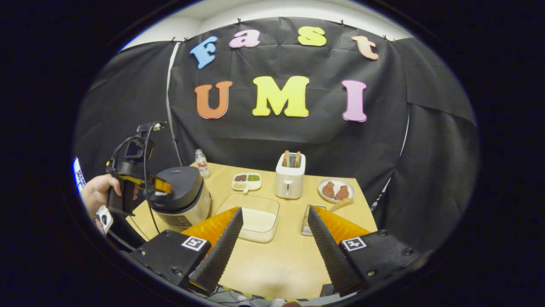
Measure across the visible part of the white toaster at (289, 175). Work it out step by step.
Physical size ≈ 11.8 cm
Edge pixels: (276, 173), (302, 177)
Size in the image = sqrt((302 - 276)^2 + (177 - 173)^2) = 26 px
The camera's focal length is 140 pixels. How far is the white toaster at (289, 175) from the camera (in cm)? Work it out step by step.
Depth = focal length * physical size / size in the image = 140 * 11.8 / 26 = 63.5 cm
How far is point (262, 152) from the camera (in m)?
0.970
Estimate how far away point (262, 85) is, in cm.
81.2
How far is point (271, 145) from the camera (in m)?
0.936
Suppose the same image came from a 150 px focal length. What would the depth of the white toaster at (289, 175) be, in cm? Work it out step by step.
Depth = focal length * physical size / size in the image = 150 * 11.8 / 26 = 68.1 cm
